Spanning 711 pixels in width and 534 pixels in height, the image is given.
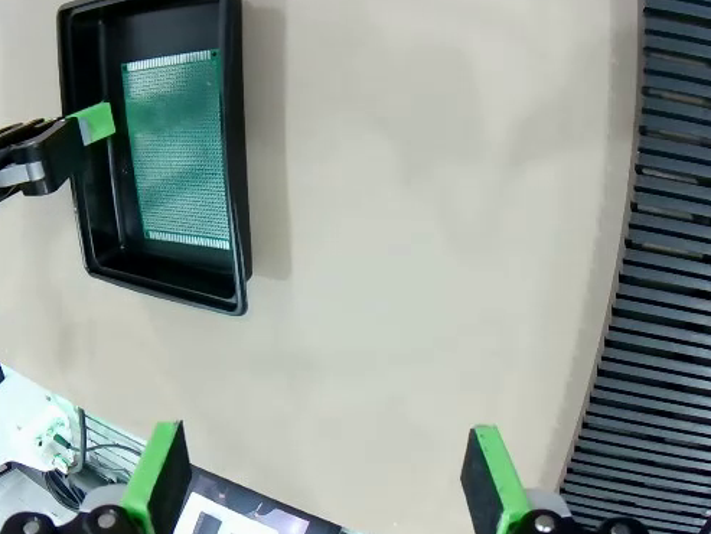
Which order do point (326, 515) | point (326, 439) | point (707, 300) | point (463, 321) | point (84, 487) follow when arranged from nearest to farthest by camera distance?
1. point (707, 300)
2. point (463, 321)
3. point (326, 439)
4. point (326, 515)
5. point (84, 487)

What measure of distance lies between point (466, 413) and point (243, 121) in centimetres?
20.6

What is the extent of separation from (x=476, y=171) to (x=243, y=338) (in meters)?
0.189

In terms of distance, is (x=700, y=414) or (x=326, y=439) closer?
(x=700, y=414)

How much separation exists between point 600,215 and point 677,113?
0.204 feet

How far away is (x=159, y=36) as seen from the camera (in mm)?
272

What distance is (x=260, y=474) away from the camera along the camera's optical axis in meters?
0.384

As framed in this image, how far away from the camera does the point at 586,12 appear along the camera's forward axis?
0.188 m

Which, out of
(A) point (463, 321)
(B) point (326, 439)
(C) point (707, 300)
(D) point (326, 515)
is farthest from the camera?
(D) point (326, 515)

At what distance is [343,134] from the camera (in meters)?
0.255

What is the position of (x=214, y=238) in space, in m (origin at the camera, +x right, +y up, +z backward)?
(-0.087, 0.018, -0.311)

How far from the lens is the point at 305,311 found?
306mm

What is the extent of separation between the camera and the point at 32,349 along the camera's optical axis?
1.558 feet

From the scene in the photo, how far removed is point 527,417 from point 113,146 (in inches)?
12.19

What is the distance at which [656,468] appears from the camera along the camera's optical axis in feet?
0.738

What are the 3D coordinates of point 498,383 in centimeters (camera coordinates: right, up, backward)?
(7.9, -6.3, -27.1)

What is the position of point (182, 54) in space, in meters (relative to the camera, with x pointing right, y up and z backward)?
(-0.098, 0.125, -0.271)

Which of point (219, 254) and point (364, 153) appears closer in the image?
point (364, 153)

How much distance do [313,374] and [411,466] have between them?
8.9 cm

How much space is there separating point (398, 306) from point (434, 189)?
0.069 metres

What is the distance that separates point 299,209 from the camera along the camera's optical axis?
0.281 m

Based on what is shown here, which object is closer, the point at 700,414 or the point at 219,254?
the point at 700,414

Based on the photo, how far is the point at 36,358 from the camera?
47.8cm
